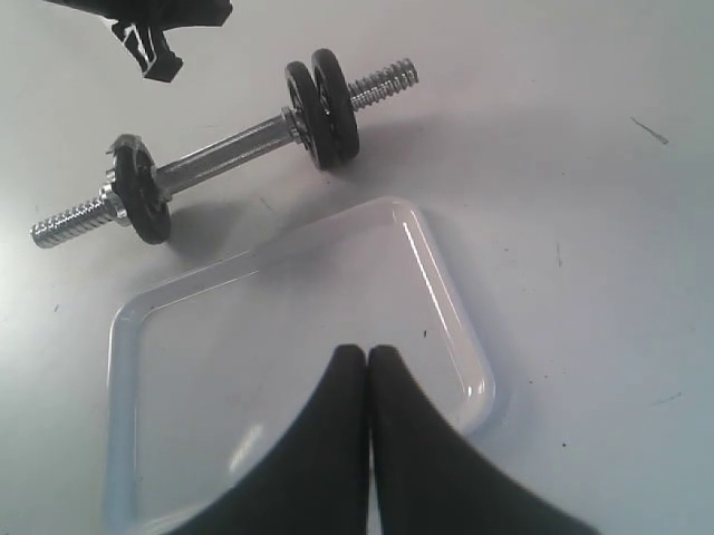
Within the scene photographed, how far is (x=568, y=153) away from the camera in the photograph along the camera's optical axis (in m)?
0.42

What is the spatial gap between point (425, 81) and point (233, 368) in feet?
1.02

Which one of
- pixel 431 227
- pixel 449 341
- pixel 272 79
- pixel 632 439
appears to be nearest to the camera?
pixel 632 439

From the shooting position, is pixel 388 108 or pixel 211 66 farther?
pixel 211 66

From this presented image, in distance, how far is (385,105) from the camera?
0.51 meters

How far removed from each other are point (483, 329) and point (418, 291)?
0.05m

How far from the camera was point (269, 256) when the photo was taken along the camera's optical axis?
17.42 inches

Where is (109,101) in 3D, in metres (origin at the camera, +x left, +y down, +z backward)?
(0.287, -0.166, -0.648)

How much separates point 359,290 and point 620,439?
0.612 feet

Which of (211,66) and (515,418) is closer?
(515,418)

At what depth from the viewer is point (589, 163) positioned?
0.41 m

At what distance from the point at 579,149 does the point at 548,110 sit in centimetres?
5.1

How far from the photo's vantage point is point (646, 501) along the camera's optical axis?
281 millimetres

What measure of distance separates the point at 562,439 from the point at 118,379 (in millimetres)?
311

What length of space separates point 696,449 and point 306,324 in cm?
24.3

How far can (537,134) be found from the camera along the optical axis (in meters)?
0.44

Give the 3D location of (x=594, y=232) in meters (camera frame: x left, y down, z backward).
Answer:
(-0.162, -0.008, -0.377)

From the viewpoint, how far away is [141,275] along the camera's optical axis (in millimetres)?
470

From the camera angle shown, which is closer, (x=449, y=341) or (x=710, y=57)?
(x=449, y=341)

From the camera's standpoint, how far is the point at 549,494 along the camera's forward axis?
11.60 inches

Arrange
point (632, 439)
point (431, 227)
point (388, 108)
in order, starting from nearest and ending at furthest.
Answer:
point (632, 439) → point (431, 227) → point (388, 108)

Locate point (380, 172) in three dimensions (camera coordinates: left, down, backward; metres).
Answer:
(-0.021, -0.060, -0.464)

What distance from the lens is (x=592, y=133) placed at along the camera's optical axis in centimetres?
42.7
